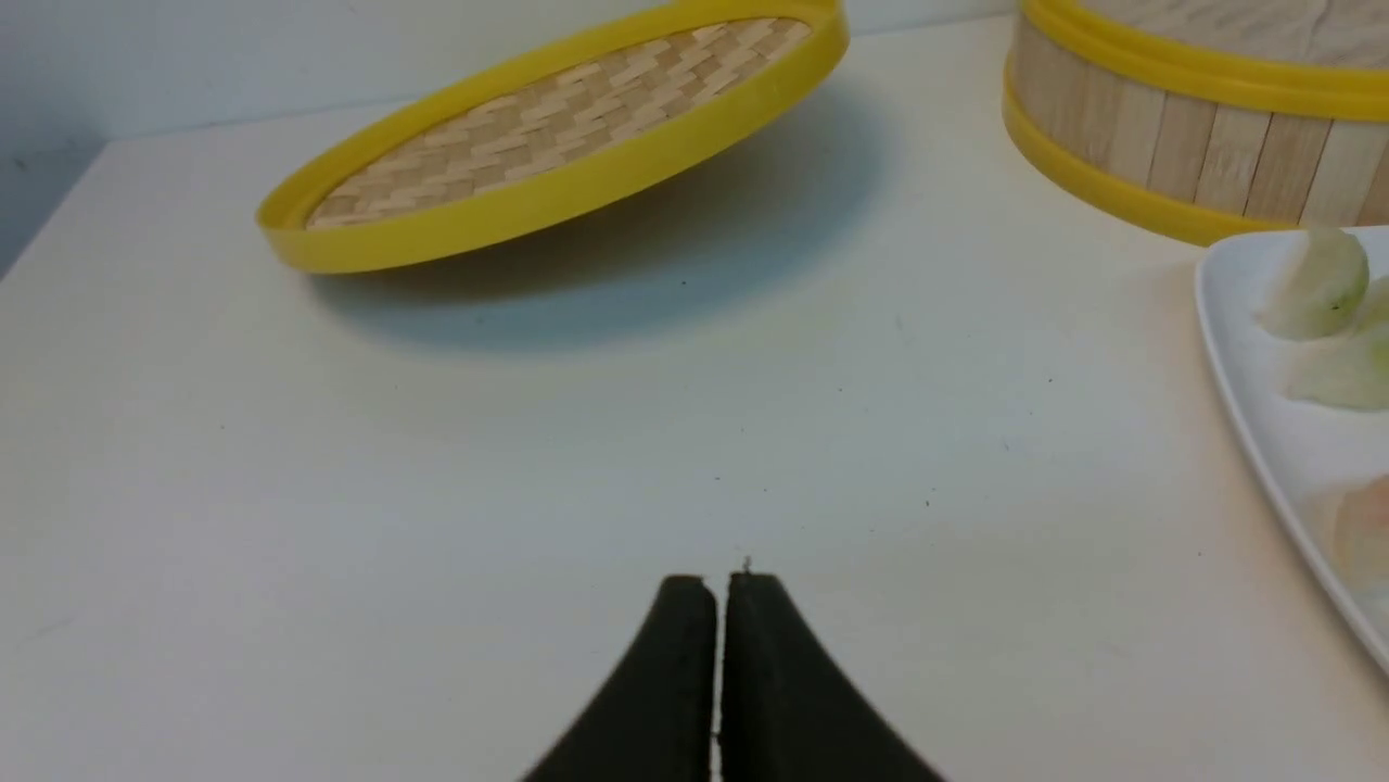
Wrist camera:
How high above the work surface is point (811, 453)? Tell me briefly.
It's 0.00 meters up.

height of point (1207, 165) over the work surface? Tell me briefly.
Its height is 0.03 meters.

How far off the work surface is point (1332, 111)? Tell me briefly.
Its height is 0.06 meters.

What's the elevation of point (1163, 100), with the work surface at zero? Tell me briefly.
Its height is 0.05 meters.

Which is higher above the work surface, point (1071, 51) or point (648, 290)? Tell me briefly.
Point (1071, 51) is higher.

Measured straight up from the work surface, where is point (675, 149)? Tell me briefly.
It's 0.07 meters up.

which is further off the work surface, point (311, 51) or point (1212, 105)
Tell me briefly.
Point (1212, 105) is higher.

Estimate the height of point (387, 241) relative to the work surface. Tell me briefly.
Its height is 0.05 meters.

